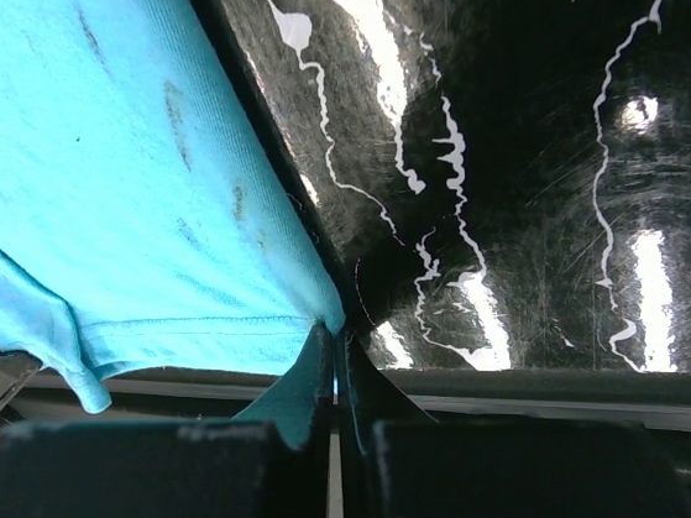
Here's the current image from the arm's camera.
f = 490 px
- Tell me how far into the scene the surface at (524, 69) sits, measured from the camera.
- 8.3 centimetres
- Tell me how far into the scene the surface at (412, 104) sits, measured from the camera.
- 9.3 centimetres
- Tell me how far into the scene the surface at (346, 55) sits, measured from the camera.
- 9.1 centimetres
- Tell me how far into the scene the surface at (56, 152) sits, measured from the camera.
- 13.2 centimetres
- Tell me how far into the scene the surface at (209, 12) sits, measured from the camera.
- 9.5 centimetres
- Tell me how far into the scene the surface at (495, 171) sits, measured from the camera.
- 9.7 centimetres
